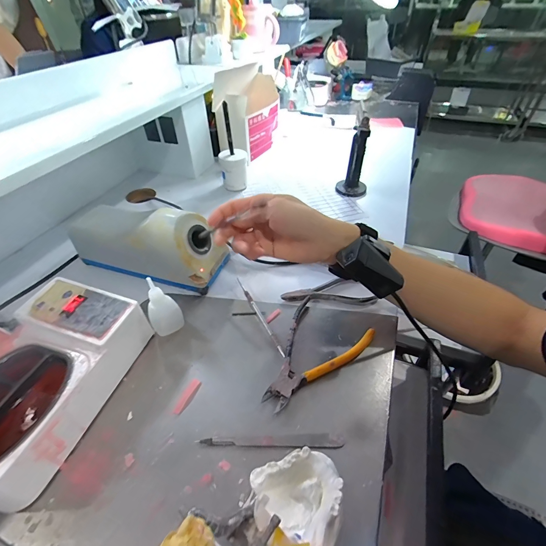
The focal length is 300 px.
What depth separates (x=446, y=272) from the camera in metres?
0.35

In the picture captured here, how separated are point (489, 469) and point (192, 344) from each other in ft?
4.07

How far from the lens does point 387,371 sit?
1.074 feet

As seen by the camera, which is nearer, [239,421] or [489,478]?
[239,421]

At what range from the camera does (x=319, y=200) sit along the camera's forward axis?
1.969 feet

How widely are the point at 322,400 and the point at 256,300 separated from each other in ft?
0.51

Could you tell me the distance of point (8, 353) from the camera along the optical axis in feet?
0.96

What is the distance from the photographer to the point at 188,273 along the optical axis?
393mm

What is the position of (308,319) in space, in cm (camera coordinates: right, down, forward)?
(4.5, 6.0, 38.2)

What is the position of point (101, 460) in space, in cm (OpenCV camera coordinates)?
(-15.3, 16.8, 26.8)

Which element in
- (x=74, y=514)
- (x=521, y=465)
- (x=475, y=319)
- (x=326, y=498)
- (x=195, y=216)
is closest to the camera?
(x=326, y=498)

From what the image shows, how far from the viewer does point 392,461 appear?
1.300 feet

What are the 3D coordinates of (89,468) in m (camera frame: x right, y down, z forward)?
(-0.162, 0.173, 0.264)

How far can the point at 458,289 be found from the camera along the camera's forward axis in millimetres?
343

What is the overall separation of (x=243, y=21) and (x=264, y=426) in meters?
0.94

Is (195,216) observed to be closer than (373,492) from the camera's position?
No

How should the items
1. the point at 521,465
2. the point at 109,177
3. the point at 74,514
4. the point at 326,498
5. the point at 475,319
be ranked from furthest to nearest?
the point at 521,465 > the point at 109,177 > the point at 475,319 > the point at 74,514 > the point at 326,498

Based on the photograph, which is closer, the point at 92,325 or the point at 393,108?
the point at 92,325

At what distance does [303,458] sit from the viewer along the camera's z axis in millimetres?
232

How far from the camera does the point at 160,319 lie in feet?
1.13

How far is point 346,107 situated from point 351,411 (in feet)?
3.78

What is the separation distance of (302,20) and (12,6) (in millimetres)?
1150

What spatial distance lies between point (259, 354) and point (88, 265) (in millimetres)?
306
